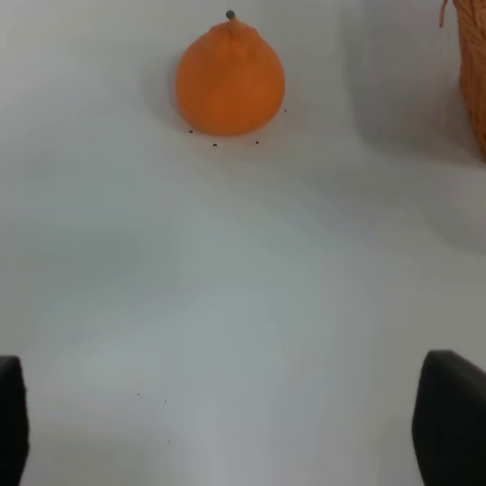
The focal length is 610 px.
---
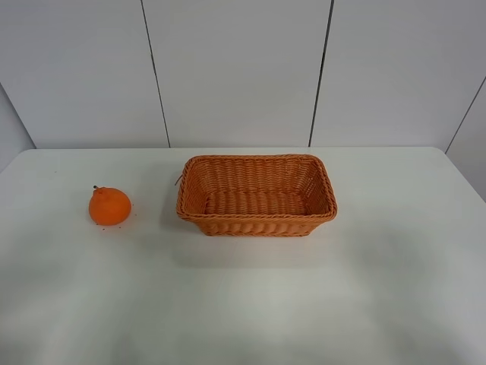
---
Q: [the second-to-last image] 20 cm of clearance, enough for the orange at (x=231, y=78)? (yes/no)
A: yes
